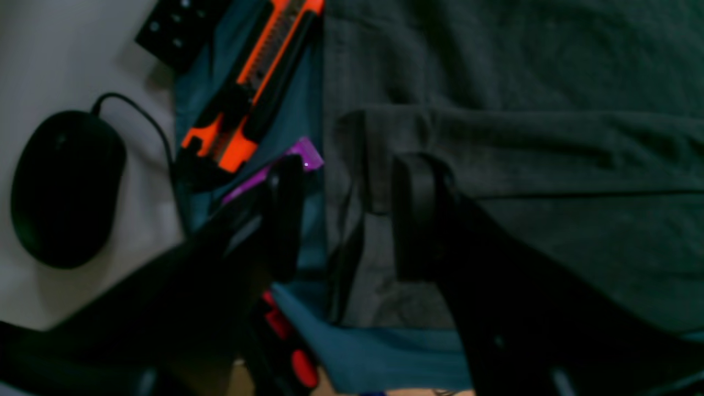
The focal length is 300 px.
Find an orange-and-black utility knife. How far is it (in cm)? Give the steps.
Position in the image: (228, 131)
Edges: (227, 76), (278, 107)
Span in pixels = sqrt((278 - 227)**2 + (107 - 76)**2) = 60 px
Real span ~ 3.6 cm
Depth = focal length * real span / span in pixels = 300 * 3.6 / 60 = 18.0 cm
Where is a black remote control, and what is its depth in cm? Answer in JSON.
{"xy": [174, 34], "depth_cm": 19.3}
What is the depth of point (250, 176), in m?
0.20
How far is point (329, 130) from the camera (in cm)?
20.0
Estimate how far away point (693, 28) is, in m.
0.18
